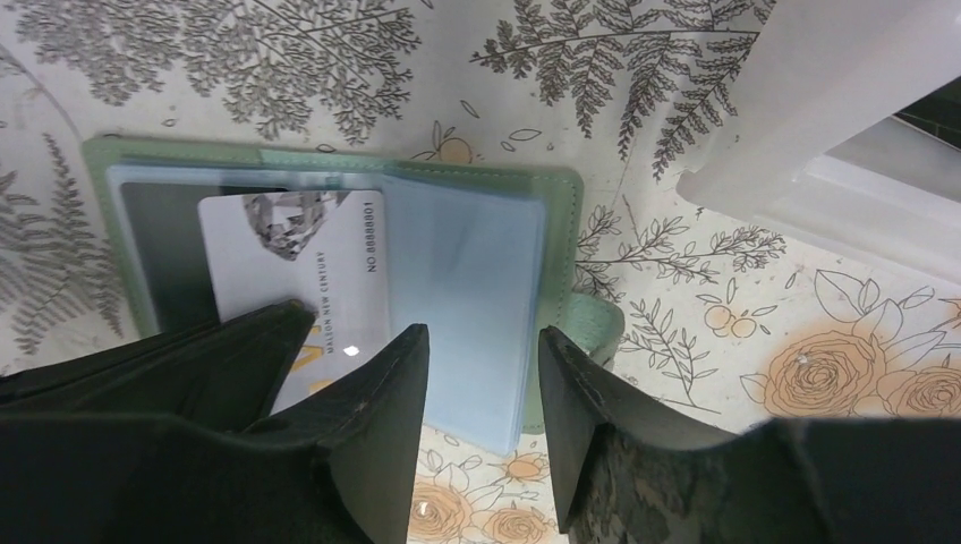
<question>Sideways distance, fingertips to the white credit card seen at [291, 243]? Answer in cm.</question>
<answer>6.0 centimeters left, roughly.</answer>
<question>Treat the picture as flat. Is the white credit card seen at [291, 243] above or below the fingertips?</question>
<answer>The white credit card seen at [291, 243] appears above the fingertips in the picture.</answer>
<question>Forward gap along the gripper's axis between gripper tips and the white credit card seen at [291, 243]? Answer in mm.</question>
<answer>Roughly 25 millimeters.</answer>
